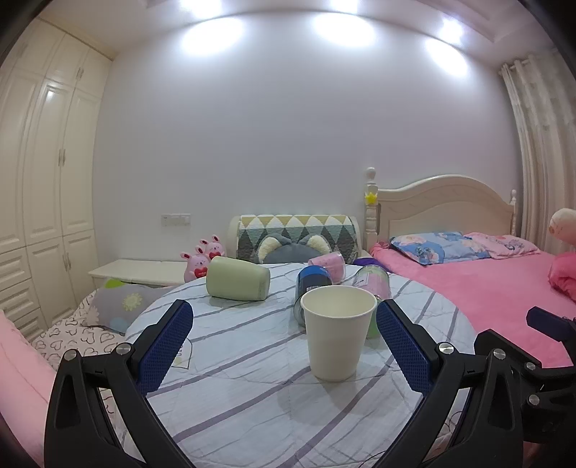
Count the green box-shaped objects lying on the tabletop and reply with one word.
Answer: One
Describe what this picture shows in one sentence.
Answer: A robot gripper's dark fingers frame a round, striped grey-and-white tabletop holding a white cup and several other small items, in a bedroom with pink bedding and pale walls.
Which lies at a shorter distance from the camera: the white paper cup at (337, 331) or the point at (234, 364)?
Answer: white paper cup
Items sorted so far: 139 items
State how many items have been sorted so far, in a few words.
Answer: 139 items
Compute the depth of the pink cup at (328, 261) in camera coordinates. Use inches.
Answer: 17.9
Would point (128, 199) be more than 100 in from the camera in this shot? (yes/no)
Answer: No.
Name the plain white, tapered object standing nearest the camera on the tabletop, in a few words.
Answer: A white cup
